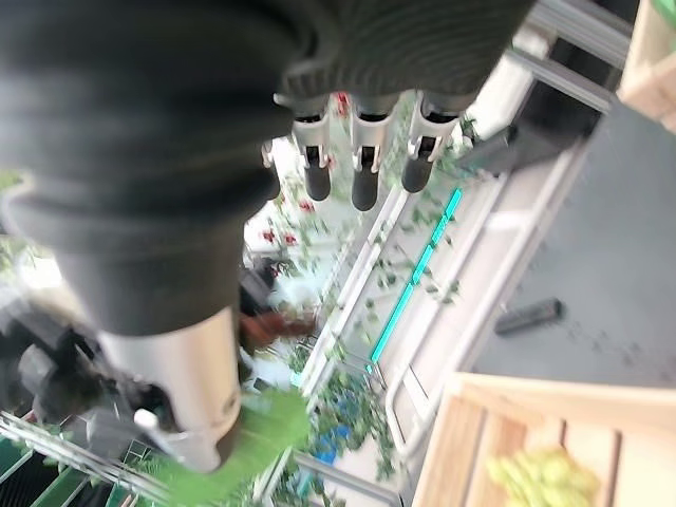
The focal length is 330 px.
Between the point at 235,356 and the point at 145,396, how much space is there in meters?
0.03

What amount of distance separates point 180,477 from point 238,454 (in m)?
0.04

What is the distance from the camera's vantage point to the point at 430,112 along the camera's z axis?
126 mm

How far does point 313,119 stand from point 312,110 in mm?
11

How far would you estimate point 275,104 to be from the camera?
0.198 feet

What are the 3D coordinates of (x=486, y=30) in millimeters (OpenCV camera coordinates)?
(33, -48, 67)

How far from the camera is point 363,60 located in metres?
0.07

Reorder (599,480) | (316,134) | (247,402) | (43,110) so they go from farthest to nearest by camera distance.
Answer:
(599,480) > (247,402) > (316,134) > (43,110)

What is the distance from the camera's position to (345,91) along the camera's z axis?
7.8 centimetres

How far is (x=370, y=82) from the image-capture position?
7.6cm

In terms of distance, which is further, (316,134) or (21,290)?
(21,290)

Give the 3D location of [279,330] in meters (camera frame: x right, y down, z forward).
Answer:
(-0.027, 0.037, 0.206)

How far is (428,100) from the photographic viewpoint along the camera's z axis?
118mm

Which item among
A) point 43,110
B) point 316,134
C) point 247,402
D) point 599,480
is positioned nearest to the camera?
point 43,110

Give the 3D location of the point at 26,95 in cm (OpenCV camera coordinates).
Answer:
(-4.0, -2.4, 4.5)

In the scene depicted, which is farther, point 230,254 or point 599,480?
point 599,480

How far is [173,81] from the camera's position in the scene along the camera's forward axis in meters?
0.05

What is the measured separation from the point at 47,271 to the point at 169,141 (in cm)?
21.6

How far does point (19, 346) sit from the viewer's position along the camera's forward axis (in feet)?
0.65

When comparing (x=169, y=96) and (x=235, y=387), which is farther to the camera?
(x=235, y=387)

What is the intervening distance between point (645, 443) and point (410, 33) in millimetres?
444

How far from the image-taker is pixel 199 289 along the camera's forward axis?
3.11 inches

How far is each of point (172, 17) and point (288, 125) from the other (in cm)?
2.7
